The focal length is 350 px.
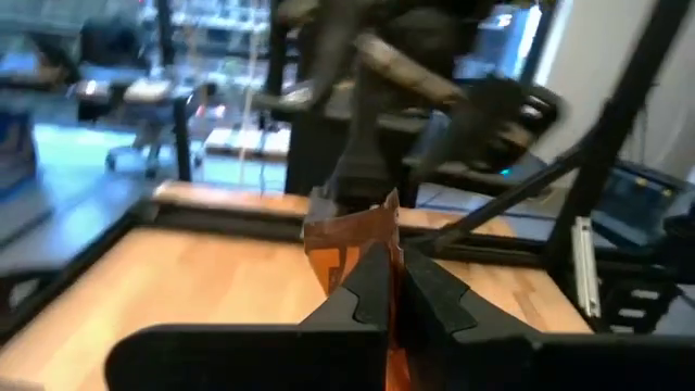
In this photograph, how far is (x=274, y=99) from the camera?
91.3 cm

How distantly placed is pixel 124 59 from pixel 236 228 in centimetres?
269.8

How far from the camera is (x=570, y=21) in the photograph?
2.88 m

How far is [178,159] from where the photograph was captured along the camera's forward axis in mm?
2074

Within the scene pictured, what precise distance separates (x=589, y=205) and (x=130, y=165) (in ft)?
9.91

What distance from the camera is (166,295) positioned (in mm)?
453

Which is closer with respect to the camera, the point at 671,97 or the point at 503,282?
the point at 503,282

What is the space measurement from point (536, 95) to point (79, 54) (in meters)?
2.94

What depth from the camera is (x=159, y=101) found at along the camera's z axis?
5.331ft

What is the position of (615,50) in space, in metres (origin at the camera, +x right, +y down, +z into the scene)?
(2.167, -1.221, 2.851)

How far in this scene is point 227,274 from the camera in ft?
1.65

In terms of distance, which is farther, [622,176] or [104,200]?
[622,176]

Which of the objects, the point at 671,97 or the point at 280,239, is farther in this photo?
the point at 671,97

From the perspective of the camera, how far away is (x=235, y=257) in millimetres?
539

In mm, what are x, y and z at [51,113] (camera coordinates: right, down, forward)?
(-2330, -670, 2710)

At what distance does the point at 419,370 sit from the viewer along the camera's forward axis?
78 mm

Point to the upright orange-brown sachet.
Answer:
[350, 244]

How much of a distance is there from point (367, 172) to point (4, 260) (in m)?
2.07
